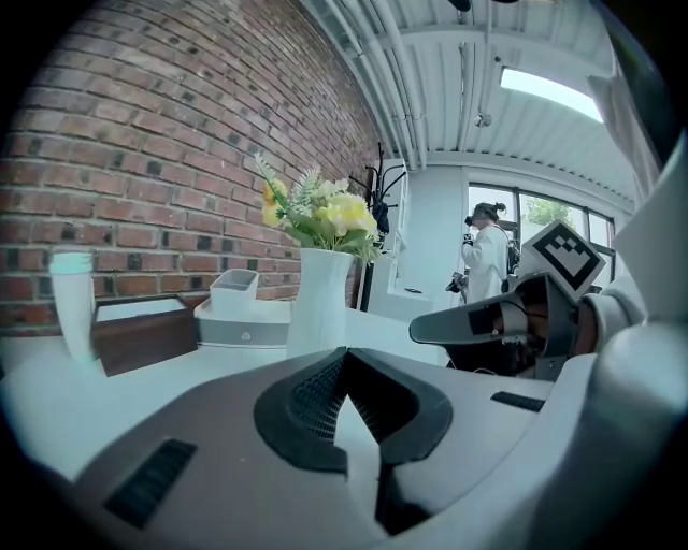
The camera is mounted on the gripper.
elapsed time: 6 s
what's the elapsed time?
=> 6 s
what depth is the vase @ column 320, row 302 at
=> 193 mm.
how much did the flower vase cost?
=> Can't tell from the photo.
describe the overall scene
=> A fisheye view over a gripper shows a white table against a brick wall, with a vase of yellow and white flowers, a white cylindrical container and some boxes on it. On the right is another gripper-like device with a black and white marker. Someone in white stands near the windows in the background.
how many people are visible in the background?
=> There is one person visible.
